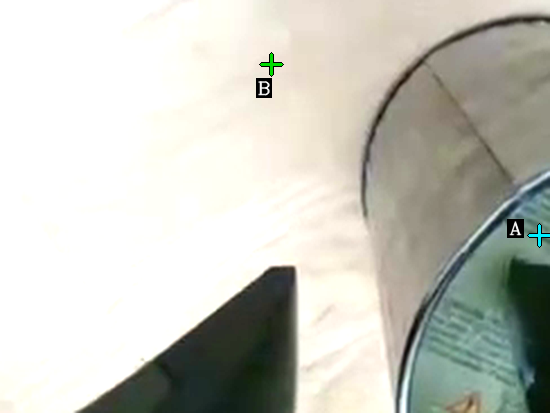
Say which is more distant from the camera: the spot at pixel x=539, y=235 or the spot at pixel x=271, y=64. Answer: spot at pixel x=271, y=64
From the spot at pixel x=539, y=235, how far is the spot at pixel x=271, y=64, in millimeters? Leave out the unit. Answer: 92
